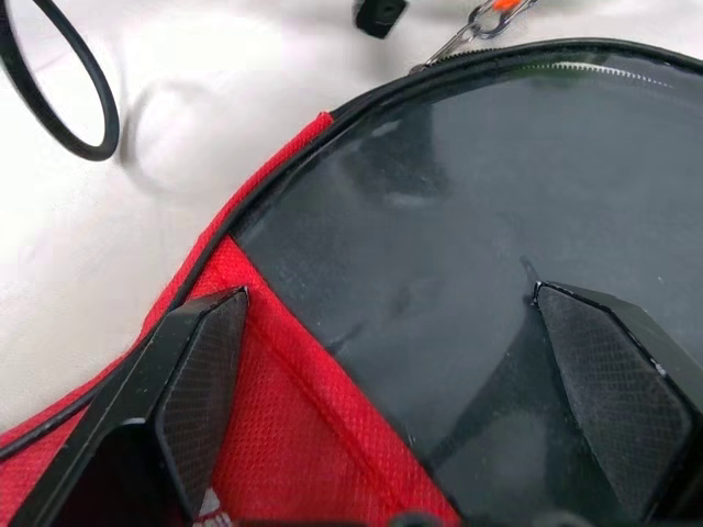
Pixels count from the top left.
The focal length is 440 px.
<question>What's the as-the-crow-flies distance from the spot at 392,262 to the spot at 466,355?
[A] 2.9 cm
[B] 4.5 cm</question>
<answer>A</answer>
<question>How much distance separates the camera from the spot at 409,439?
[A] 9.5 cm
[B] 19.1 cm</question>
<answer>A</answer>
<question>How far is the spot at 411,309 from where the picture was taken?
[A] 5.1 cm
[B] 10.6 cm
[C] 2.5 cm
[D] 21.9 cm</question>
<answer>B</answer>
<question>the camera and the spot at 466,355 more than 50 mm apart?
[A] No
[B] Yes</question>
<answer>B</answer>
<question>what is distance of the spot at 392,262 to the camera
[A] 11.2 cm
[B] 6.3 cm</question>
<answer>A</answer>
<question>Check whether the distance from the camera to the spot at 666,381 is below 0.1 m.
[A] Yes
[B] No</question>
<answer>A</answer>
